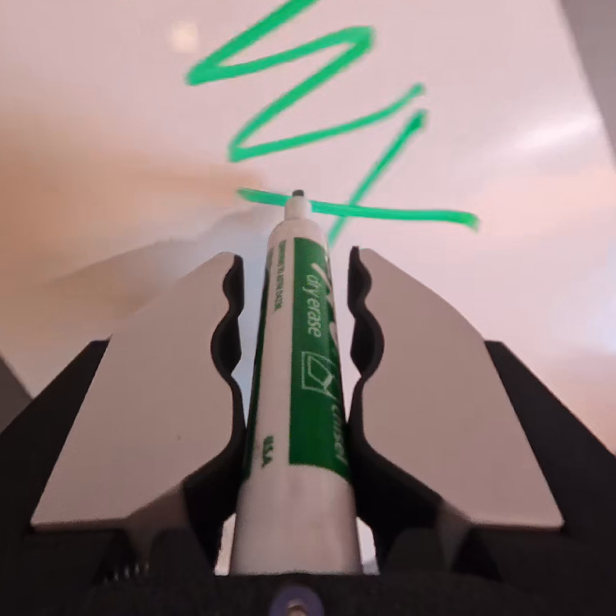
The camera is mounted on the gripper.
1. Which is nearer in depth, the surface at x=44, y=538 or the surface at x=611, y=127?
the surface at x=44, y=538
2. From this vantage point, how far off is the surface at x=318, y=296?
10.1 centimeters
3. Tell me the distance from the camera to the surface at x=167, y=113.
15.5 centimeters
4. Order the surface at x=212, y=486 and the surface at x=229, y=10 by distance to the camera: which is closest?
the surface at x=212, y=486
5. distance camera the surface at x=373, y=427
7.6 centimeters
